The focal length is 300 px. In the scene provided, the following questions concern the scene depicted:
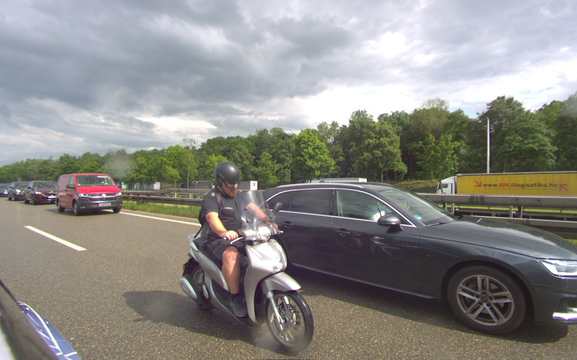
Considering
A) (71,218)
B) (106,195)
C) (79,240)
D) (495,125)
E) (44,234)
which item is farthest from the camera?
(495,125)

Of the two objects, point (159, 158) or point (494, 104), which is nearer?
point (494, 104)

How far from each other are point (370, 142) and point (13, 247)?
54749 mm

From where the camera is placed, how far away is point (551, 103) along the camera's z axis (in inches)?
2277

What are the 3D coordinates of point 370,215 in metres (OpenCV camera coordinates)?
(1.39, 0.57, 4.84)

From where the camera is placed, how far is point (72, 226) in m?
10.5

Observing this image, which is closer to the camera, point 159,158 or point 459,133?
point 459,133

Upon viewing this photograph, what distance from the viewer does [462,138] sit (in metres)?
56.7

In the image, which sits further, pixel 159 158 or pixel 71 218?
pixel 159 158

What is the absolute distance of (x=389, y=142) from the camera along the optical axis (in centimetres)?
5631

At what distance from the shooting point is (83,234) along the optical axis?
889 cm

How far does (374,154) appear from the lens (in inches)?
2173

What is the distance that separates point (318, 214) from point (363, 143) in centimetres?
6020

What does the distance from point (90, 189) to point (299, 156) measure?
111 ft

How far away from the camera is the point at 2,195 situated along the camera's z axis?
109 ft

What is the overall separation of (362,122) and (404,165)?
1865cm

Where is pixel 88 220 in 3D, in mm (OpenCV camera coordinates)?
(-7936, 1643, 12154)

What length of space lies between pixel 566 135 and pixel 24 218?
62516 millimetres

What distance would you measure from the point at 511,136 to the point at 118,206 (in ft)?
166

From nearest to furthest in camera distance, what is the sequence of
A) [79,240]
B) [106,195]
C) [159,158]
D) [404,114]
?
[79,240], [106,195], [404,114], [159,158]

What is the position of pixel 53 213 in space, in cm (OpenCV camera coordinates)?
(-1173, 172, 1527)

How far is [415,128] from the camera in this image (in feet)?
210

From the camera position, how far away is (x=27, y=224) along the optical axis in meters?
11.2
